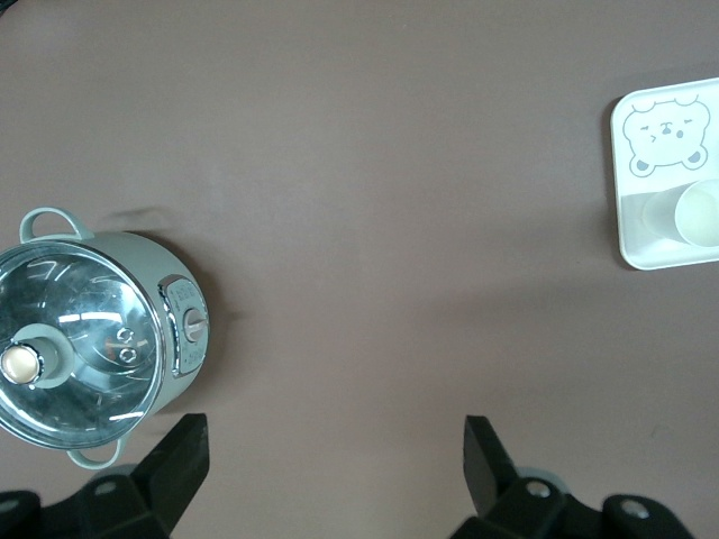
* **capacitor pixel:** Not in the image.
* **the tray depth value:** 55.0 centimetres.
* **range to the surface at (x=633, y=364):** 57.7 centimetres.
